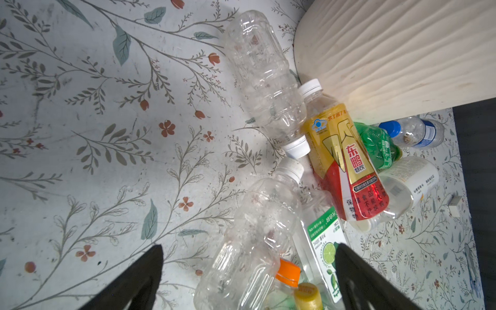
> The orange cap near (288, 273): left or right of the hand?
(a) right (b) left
a
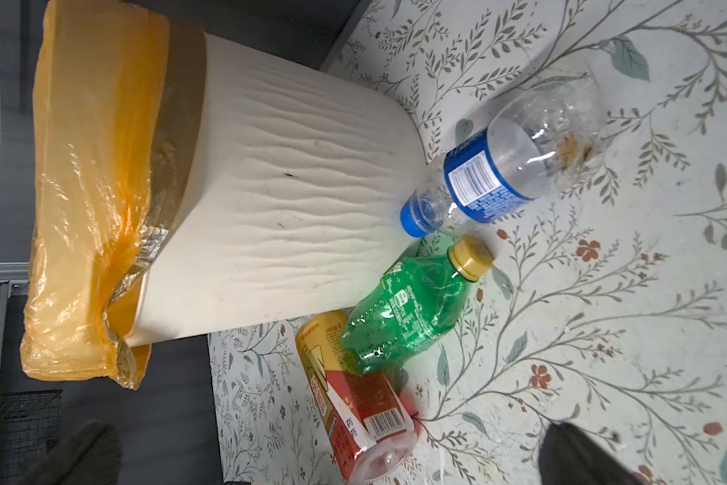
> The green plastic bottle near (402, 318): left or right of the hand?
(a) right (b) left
a
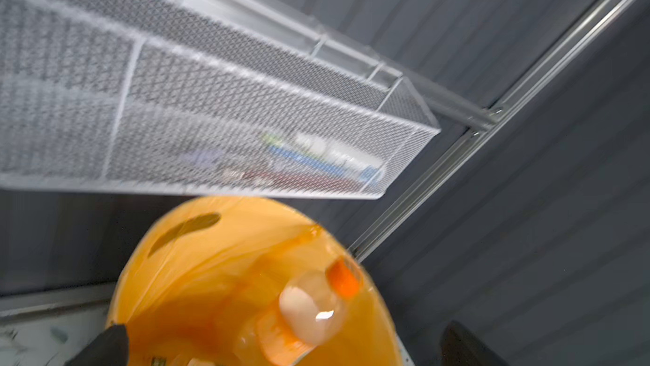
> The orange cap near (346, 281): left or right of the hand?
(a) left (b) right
b
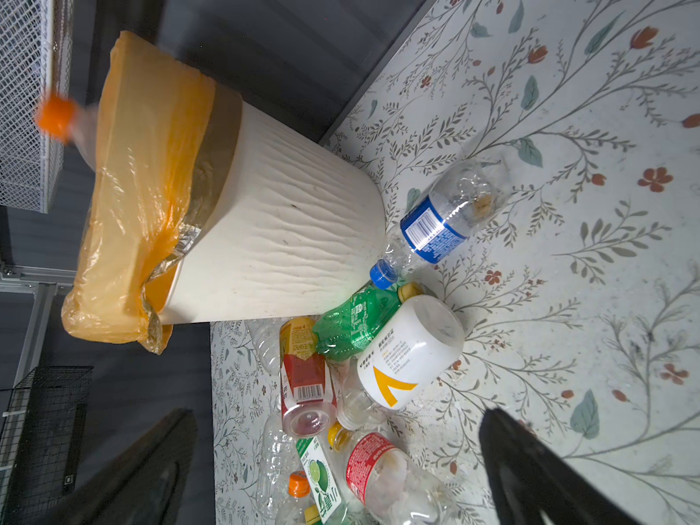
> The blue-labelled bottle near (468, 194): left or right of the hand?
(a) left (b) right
b
